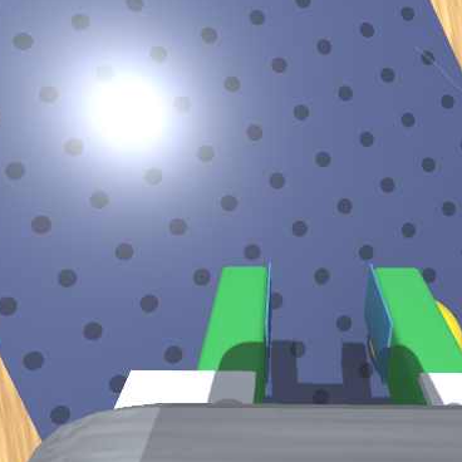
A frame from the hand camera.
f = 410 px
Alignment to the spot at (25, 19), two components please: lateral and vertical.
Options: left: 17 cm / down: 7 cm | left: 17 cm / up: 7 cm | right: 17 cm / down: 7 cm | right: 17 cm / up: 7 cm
left: 17 cm / up: 7 cm
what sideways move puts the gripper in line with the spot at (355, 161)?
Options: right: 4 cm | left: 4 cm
right: 4 cm
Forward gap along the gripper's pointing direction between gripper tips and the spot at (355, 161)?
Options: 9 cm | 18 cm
18 cm
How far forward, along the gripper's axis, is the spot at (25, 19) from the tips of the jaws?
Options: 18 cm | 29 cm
18 cm
